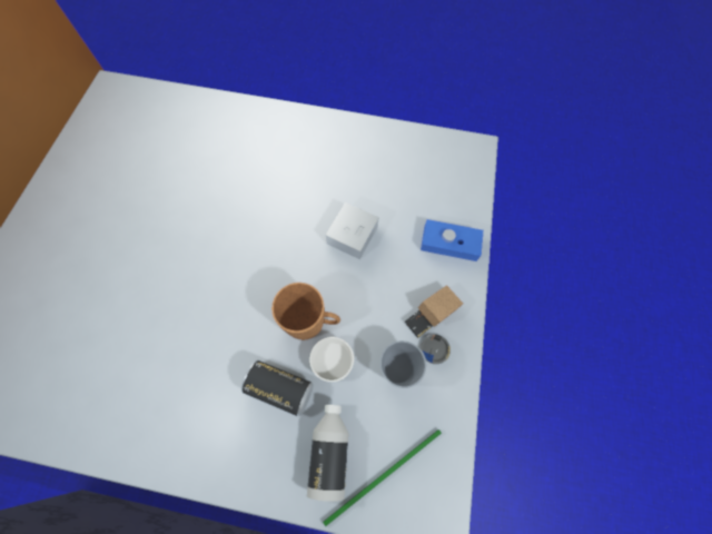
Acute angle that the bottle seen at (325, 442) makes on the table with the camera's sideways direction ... 86°
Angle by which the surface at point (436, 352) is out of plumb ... 90°
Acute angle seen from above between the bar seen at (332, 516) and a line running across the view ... 35°
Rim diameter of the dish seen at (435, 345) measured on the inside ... 0.05 metres
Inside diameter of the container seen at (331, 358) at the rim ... 0.08 metres
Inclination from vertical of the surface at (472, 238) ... 90°
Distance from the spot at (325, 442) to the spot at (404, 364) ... 0.22 metres
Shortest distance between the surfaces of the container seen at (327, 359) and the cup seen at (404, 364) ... 0.05 metres
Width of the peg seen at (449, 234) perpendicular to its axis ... 0.03 metres
